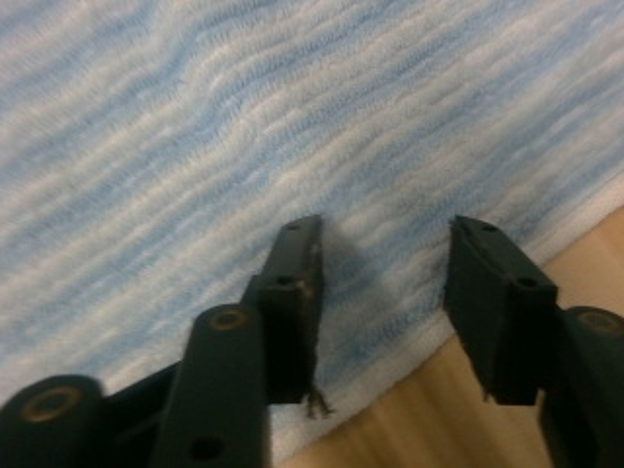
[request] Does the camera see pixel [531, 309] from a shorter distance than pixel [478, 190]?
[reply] Yes
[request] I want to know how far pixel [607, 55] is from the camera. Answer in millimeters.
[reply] 115 mm
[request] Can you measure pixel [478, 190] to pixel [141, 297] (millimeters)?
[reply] 96 mm
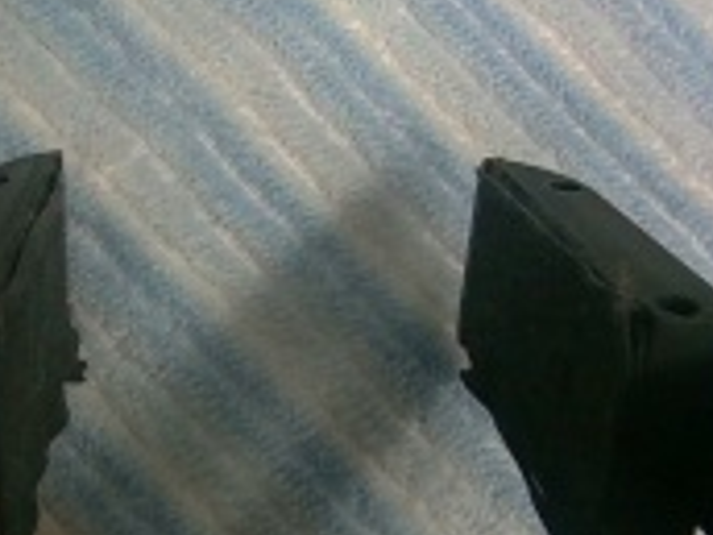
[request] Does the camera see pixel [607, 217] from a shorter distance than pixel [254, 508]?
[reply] Yes
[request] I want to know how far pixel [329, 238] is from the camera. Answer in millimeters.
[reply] 127 mm
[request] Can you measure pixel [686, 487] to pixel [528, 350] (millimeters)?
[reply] 18 mm
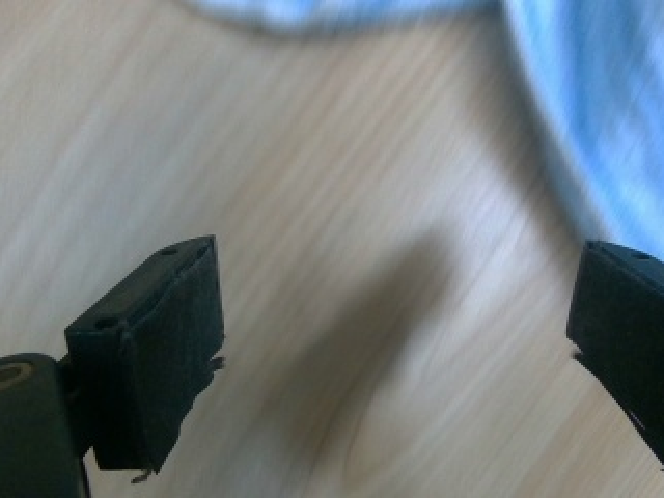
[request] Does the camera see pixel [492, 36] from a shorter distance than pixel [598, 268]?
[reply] No
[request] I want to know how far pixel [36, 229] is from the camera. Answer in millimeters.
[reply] 133 mm
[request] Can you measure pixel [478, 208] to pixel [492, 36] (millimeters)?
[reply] 53 mm
